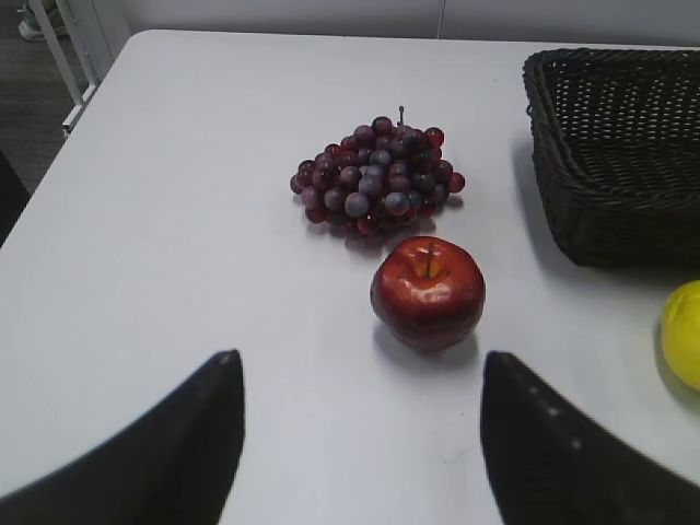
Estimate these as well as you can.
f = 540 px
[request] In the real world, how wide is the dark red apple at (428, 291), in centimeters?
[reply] 6.8 cm
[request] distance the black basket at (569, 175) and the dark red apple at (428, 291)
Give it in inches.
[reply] 5.1 in
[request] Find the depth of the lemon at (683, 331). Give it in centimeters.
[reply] 33.4 cm
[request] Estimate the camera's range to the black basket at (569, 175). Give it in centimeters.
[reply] 35.5 cm
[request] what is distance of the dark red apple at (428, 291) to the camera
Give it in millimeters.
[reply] 315 mm
